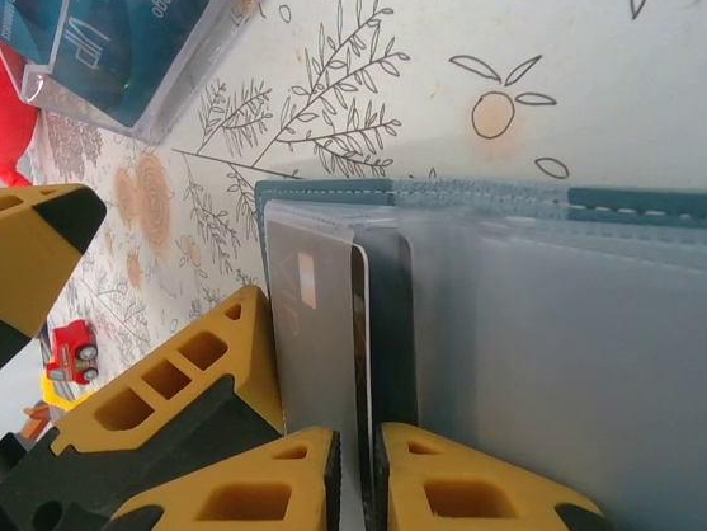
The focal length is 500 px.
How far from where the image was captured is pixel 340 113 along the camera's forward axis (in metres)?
0.117

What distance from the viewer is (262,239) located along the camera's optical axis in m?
0.153

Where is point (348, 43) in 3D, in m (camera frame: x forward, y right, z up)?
(0.111, -0.001, 0.049)

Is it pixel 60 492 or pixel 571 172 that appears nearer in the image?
pixel 571 172

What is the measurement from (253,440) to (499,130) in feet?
0.310

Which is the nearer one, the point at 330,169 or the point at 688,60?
the point at 688,60

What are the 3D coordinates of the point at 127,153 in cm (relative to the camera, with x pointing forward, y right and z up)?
(24.4, -11.1, 5.5)

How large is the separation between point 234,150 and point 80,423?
0.090 meters

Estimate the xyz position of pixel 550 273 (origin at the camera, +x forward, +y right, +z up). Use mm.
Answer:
(71, 28, -1)

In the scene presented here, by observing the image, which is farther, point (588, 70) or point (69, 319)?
point (69, 319)

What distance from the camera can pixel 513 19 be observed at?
81 mm

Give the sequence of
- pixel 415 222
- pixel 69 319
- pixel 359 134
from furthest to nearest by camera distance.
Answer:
pixel 69 319 > pixel 359 134 > pixel 415 222

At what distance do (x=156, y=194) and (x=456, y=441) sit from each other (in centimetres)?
17.9

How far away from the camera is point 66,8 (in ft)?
0.500

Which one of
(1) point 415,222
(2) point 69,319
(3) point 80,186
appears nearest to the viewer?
(1) point 415,222

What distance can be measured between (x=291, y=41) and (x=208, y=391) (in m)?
0.089

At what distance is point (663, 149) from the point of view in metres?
0.067

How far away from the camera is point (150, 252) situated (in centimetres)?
24.0

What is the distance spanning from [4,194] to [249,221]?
100mm

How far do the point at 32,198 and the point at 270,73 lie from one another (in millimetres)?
109

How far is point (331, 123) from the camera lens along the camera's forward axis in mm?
120

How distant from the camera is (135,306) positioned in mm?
274

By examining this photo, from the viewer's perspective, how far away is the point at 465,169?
9.3 centimetres
